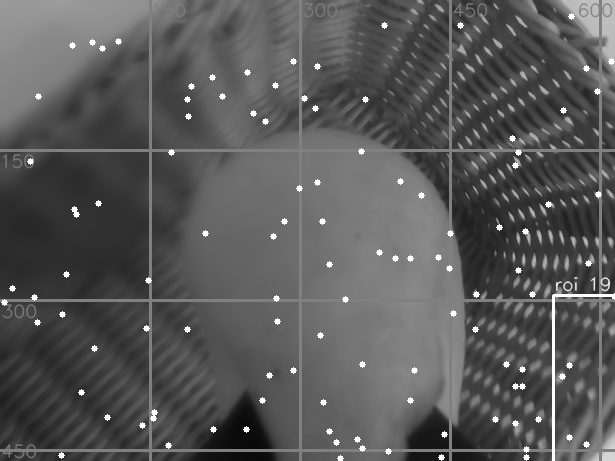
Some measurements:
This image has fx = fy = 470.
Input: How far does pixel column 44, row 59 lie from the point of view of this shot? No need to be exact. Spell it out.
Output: twenty-one centimetres
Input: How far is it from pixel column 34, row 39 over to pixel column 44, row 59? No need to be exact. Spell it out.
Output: one centimetre
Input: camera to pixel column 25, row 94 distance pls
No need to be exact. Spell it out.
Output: twenty centimetres
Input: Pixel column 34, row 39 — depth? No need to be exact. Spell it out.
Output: twenty-one centimetres
